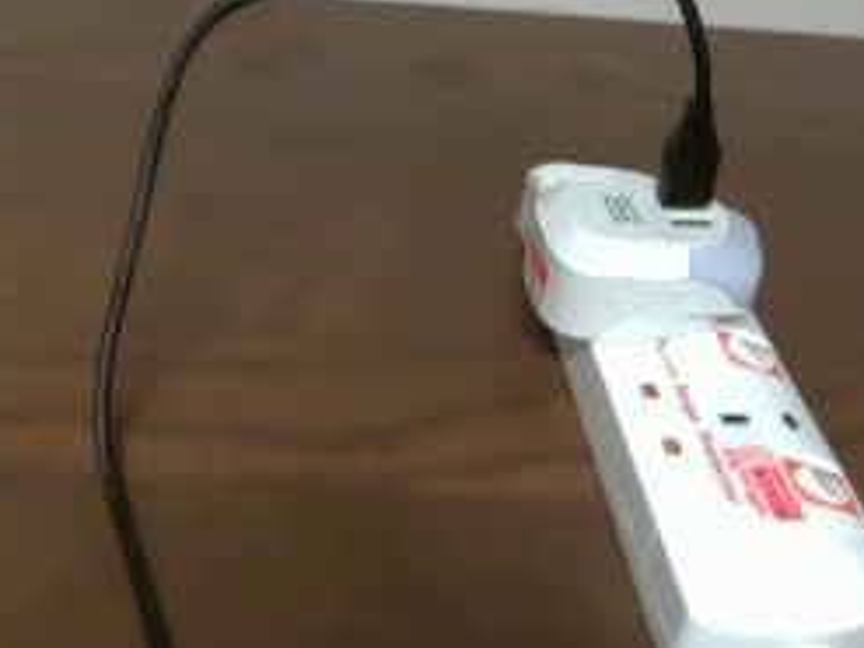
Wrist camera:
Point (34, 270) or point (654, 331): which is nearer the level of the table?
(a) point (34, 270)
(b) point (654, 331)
a
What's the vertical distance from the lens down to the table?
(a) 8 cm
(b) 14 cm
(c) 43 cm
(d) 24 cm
d
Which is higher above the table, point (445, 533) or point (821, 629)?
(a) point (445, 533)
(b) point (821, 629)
b
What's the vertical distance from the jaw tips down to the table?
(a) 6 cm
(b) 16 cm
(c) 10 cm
b
